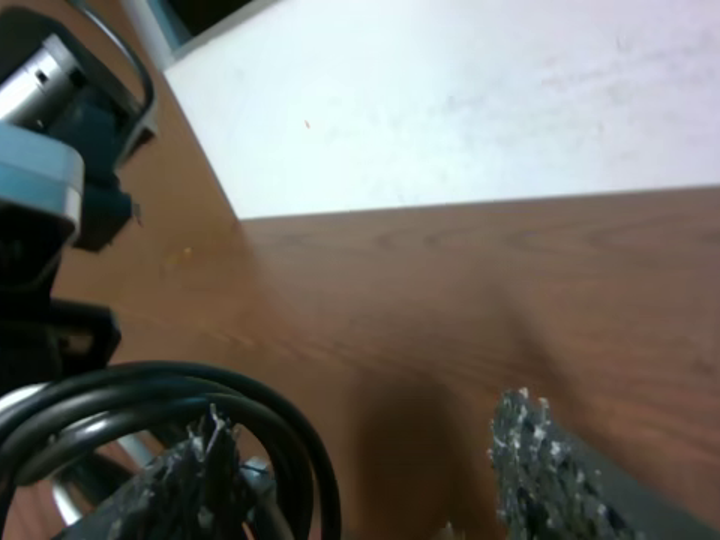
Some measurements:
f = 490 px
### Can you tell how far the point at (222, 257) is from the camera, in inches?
roughly 36.1 inches

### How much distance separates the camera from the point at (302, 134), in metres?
roughly 0.840 metres

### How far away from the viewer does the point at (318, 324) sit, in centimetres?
roughly 55.8 centimetres

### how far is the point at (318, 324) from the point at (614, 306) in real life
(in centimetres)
roughly 30.0 centimetres

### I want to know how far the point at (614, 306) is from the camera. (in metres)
roughly 0.406 metres

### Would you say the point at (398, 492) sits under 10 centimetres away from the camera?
no

